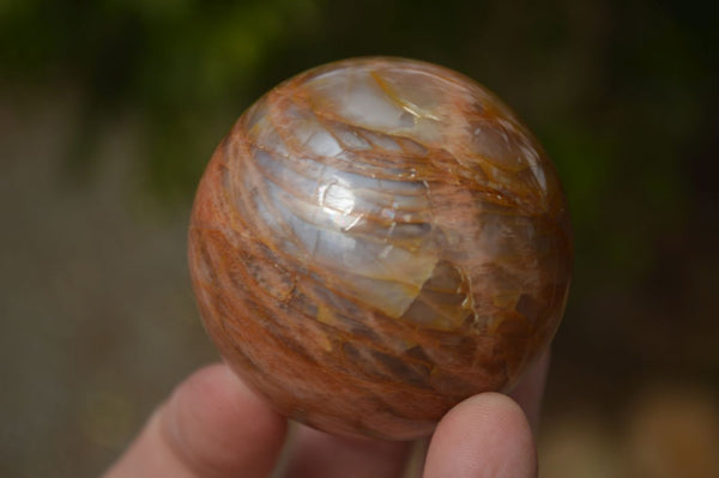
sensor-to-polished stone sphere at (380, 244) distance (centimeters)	16.8
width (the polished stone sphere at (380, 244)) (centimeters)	5.5
